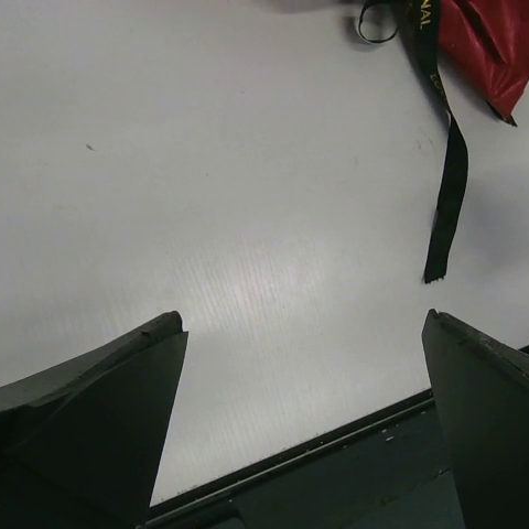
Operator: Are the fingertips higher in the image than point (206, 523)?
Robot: Yes.
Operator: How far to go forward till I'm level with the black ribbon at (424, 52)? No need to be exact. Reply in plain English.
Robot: To be level with the black ribbon at (424, 52), the gripper must still advance 14 in.
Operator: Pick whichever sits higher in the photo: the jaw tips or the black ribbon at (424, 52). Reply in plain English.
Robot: The black ribbon at (424, 52) is higher in the photo.
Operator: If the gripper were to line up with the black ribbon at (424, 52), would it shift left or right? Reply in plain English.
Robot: To grasp the black ribbon at (424, 52), the jaws have to slide right.
